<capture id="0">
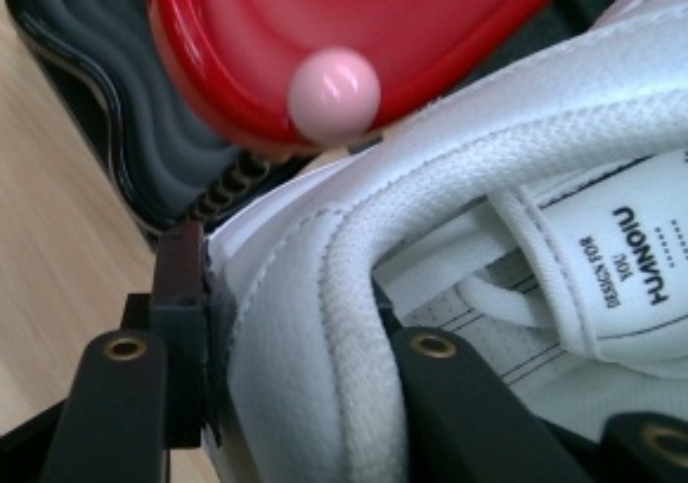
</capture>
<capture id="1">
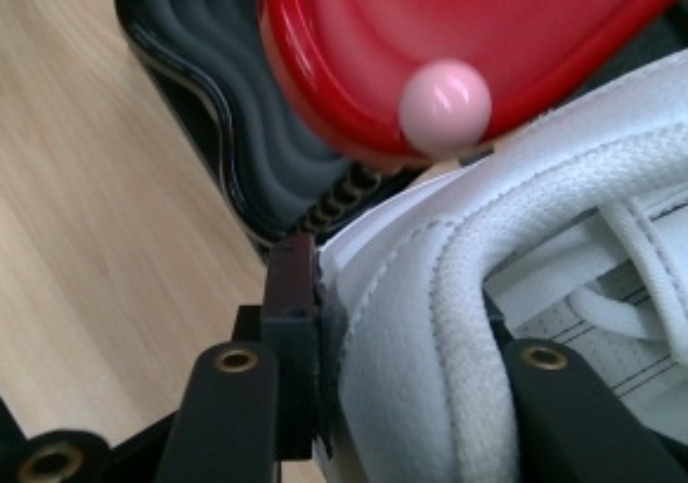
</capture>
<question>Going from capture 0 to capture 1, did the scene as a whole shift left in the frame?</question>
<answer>no</answer>
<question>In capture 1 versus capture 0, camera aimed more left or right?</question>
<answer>left</answer>
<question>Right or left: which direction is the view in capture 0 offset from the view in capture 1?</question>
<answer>right</answer>
